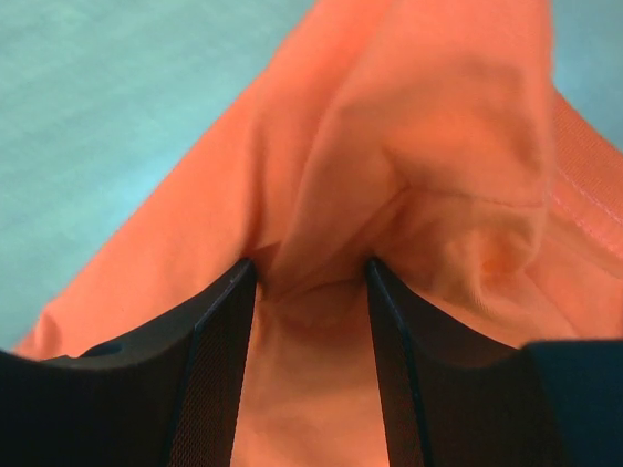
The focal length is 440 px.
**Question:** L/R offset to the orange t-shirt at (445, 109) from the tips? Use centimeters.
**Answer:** Right: 4.2 centimeters

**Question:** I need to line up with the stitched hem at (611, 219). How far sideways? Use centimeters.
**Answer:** Right: 9.7 centimeters

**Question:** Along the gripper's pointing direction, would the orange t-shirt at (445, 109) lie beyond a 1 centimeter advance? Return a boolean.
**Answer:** True

